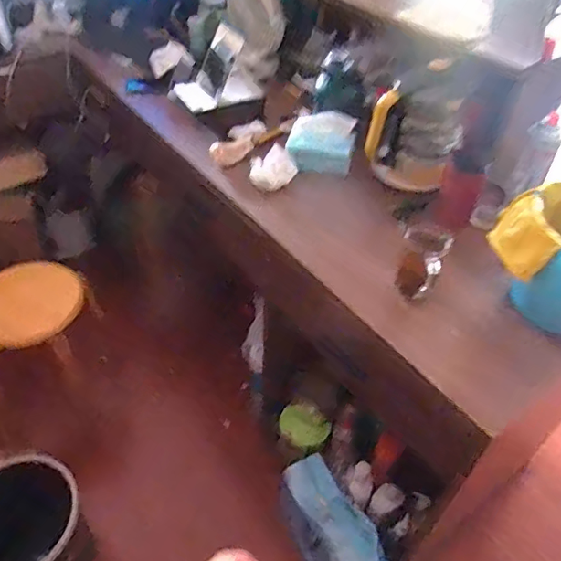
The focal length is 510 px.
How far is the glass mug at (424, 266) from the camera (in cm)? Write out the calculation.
Opposite edges: (437, 226), (406, 298)
Actual size ≈ 13.0 cm
Size in the image = sqrt((437 - 406)^2 + (298 - 226)^2) = 78 px
Depth = focal length * actual size / size in the image = 510 * 13.0 / 78 = 85.0 cm
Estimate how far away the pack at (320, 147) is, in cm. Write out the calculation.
Opposite edges: (285, 143), (354, 143)
Actual size ≈ 15.4 cm
Size in the image = 354 - 285 = 69 px
Depth = focal length * actual size / size in the image = 510 * 15.4 / 69 = 113.8 cm
